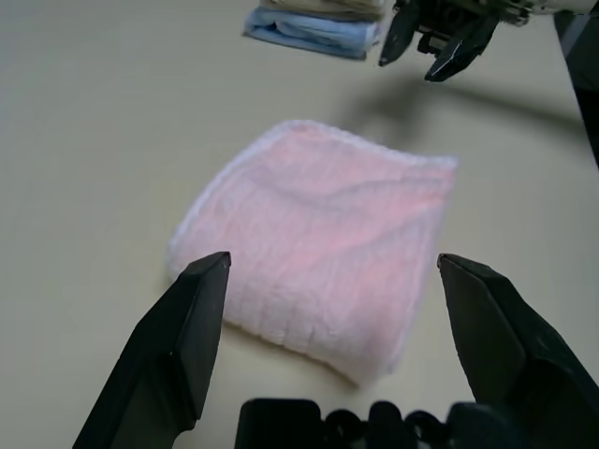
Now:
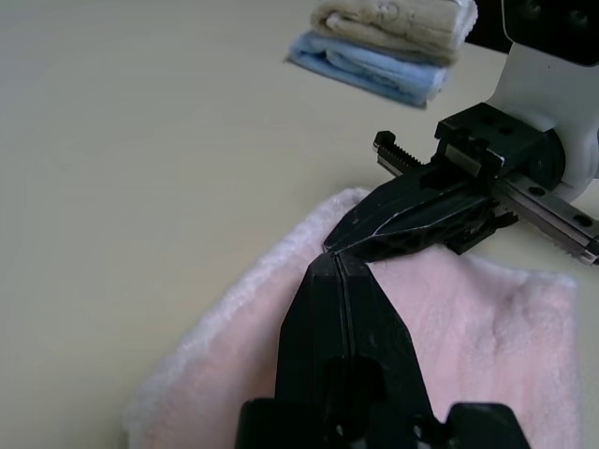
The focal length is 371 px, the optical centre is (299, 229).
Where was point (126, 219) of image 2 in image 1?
[141, 175]
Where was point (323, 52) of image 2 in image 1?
[273, 24]
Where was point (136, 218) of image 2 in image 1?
[147, 174]
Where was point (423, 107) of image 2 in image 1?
[363, 58]
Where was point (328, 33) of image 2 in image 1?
[274, 6]
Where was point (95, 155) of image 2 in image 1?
[105, 135]
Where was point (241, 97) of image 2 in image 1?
[209, 73]
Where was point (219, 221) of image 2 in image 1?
[208, 167]
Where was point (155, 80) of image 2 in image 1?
[136, 70]
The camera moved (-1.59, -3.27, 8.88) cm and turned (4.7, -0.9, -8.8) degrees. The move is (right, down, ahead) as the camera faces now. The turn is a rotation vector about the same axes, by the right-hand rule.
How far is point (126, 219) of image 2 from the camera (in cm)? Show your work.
Match in image 1: (141, 175)
Lens distortion: small
With the camera's turn undone = (141, 175) rotated by (-4.7, 0.9, 8.8) degrees = (157, 183)
Parallax in y = 183 − 219 = -36 px
Pixels from centre = 183 − 229 = -46 px
Depth = (focal length × move down − pixels from centre × move ahead) / parallax = (371 × (-3.27) − (-46) × 8.88) / (-36) = (-1213.17 − (-408.48)) / (-36) = -804.69 / (-36) = 22.4 cm
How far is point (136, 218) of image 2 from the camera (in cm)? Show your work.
Match in image 1: (147, 174)
Lens distortion: small
With the camera's turn undone = (147, 174) rotated by (-4.7, 0.9, 8.8) degrees = (163, 183)
Parallax in y = 183 − 218 = -35 px
Pixels from centre = 183 − 229 = -46 px
Depth = (focal length × move down − pixels from centre × move ahead) / parallax = (371 × (-3.27) − (-46) × 8.88) / (-35) = (-1213.17 − (-408.48)) / (-35) = -804.69 / (-35) = 23.0 cm
